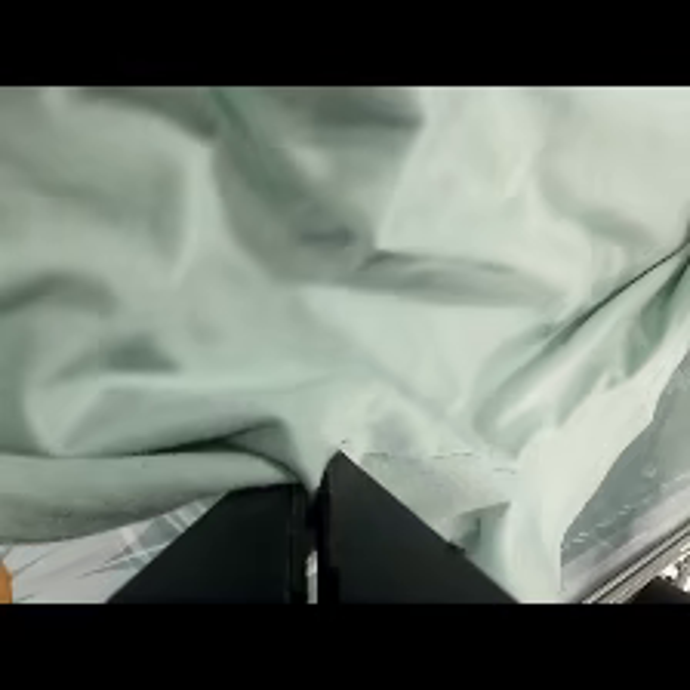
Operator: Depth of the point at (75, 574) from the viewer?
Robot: Approx. 20.5 centimeters.
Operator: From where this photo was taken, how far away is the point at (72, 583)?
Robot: Approx. 20.6 centimeters.
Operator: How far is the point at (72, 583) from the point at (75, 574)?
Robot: Approx. 0.3 centimeters.
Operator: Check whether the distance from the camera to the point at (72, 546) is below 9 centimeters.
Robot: No.
